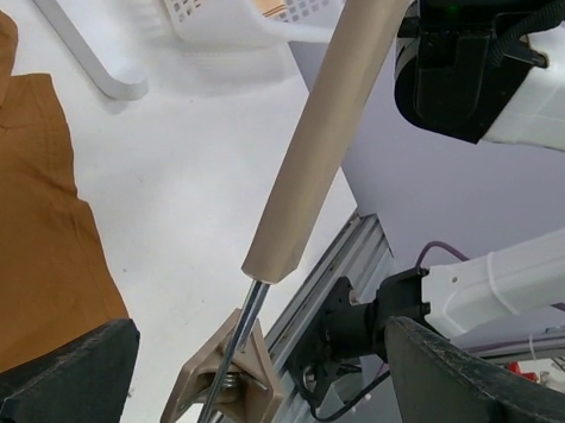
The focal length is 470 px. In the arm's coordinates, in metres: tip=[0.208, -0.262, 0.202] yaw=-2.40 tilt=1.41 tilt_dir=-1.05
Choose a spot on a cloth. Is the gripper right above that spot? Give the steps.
Cloth: pixel (4, 278)
Going straight down, the gripper lands at: (258, 323)
Offset right in the image ≈ -0.006 m
Offset up in the image ≈ 0.061 m
Image right, in the arm's axes = (cos(yaw), sin(yaw)) = (cos(-2.40), sin(-2.40)) = (-0.737, -0.675)
Image up, in the arm's axes = (-sin(yaw), cos(yaw)) = (0.675, -0.737)
Move = offset right × image right + offset up × image up = -0.006 × (-0.737, -0.675) + 0.061 × (0.675, -0.737) = (0.046, -0.041) m
New position = tip + move = (0.208, -0.262) + (0.046, -0.041) = (0.254, -0.303) m
Length of the move = √(0.046² + (-0.041)²) = 0.062 m
Lined up (within 0.02 m)? 0.062 ≥ 0.02, so no
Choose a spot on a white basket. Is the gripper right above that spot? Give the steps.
White basket: pixel (209, 11)
Going straight down, the gripper lands at: (258, 323)
Offset right in the image ≈ 0.087 m (measured parallel to the ground, though from here the point appears left of the landing spot)
Offset up in the image ≈ 0.344 m
Image right, in the arm's axes = (cos(yaw), sin(yaw)) = (cos(-2.40), sin(-2.40)) = (-0.737, -0.675)
Image up, in the arm's axes = (-sin(yaw), cos(yaw)) = (0.675, -0.737)
Move = offset right × image right + offset up × image up = 0.087 × (-0.737, -0.675) + 0.344 × (0.675, -0.737) = (0.168, -0.312) m
New position = tip + move = (0.208, -0.262) + (0.168, -0.312) = (0.376, -0.574) m
Length of the move = √(0.168² + (-0.312)²) = 0.354 m
Lined up (within 0.02 m)? 0.354 ≥ 0.02, so no
